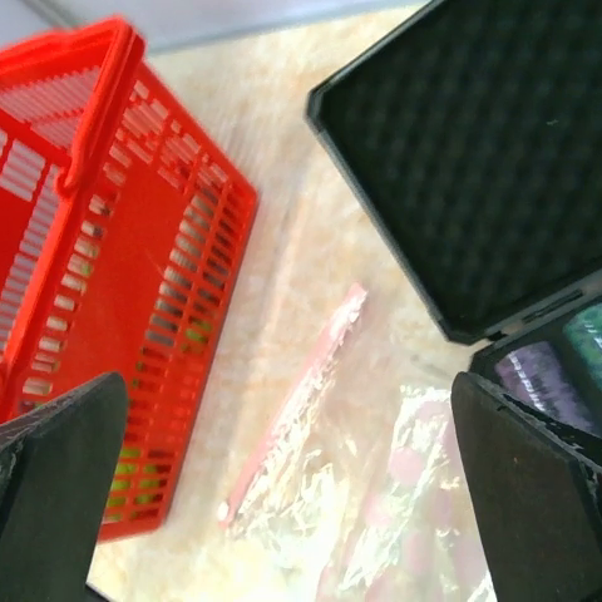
Operator: With 5.3 cm more along my pointing direction, would I still be short of the zip-top bag at [361, 527]?
Robot: Yes
Operator: For the zip-top bag at [361, 527], what's the left/right correction for the gripper? Measure in centimetres.
Robot: About 5.1 cm right, I think.
Operator: What about the black case at [575, 138], within 58 cm of the jaw tips?
Robot: Yes
